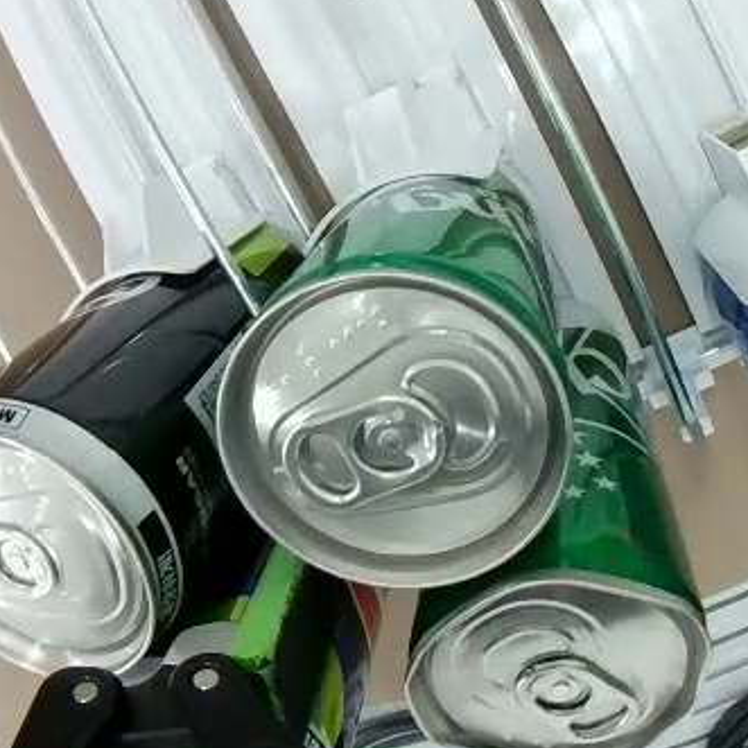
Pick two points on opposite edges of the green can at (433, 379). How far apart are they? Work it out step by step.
True span: about 4.8 cm
Edges: (220, 410), (558, 362)
Span in the image = sqrt((558 - 220)^2 + (410 - 362)^2) = 341 px
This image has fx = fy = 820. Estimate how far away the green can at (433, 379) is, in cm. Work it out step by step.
Distance = focal length * true span / span in the image = 820 * 4.8 / 341 = 11.5 cm
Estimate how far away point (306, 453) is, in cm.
11.5
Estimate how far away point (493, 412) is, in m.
0.109
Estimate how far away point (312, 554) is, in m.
0.117
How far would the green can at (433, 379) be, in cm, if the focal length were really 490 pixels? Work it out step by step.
Distance = focal length * true span / span in the image = 490 * 4.8 / 341 = 6.9 cm
